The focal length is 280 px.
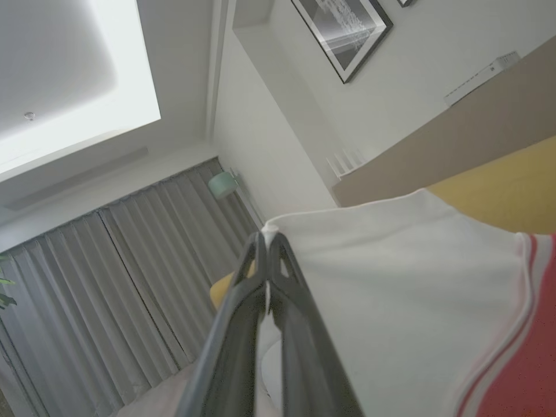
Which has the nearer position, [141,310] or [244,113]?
[244,113]

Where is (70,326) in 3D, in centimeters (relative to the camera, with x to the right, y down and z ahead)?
(-211.6, 121.0, 269.2)

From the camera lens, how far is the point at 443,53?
1.139 m

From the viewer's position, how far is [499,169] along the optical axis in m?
0.696

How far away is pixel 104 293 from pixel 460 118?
10.909 ft

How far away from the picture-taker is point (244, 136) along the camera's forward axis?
2.531 metres

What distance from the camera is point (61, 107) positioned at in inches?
82.28

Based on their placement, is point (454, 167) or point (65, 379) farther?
point (65, 379)

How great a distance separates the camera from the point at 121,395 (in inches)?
104.78

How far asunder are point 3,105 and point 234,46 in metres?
1.640

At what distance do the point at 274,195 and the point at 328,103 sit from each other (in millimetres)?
981

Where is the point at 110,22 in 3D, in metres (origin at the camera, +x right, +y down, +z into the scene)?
(-1.059, -1.181, 1.741)

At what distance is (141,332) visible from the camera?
2.871m

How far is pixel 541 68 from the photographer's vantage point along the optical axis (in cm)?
71.7

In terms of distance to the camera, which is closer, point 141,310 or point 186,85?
point 186,85

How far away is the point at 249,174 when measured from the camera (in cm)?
286.8

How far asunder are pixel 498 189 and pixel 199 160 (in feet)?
10.613

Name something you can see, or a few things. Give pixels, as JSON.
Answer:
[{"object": "white sleeve", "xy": [388, 300]}]
